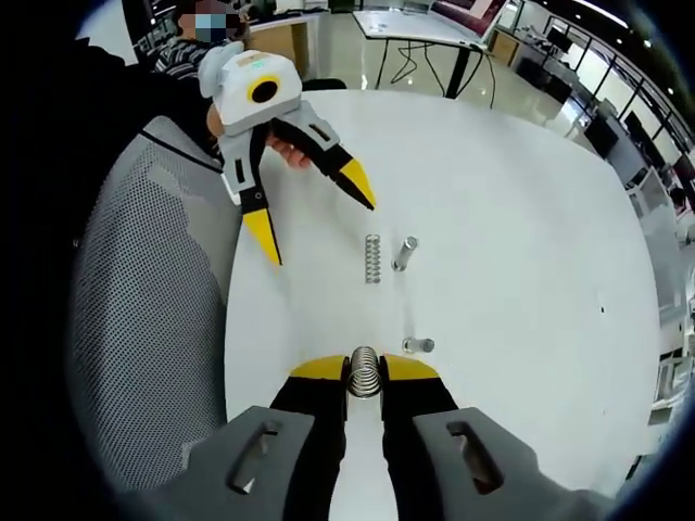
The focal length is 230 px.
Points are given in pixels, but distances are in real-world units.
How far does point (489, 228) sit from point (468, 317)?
12.5 cm

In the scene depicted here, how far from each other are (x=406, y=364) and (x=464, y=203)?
253 mm

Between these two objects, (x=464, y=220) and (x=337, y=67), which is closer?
(x=464, y=220)

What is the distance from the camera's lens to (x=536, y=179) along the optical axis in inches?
12.34

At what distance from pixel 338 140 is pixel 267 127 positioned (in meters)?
0.073

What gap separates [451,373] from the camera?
200mm

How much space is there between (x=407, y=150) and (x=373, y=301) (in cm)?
23.3

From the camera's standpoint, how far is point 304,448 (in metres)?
0.042

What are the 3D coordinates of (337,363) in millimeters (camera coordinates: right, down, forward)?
(-9, 50, 100)

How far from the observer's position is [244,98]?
0.130 meters

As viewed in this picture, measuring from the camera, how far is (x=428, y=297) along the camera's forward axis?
23.2 cm

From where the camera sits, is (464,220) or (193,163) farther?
(464,220)

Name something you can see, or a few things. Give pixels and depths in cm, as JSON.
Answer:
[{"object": "spring", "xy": [366, 372], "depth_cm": 10.9}]

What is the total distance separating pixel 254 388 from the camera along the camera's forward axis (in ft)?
0.632

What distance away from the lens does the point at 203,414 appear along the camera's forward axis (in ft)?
0.566

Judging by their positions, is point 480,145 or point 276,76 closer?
point 276,76

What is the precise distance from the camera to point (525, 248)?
258mm

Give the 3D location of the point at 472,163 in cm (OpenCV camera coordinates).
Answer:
(18.8, -15.0, 31.5)
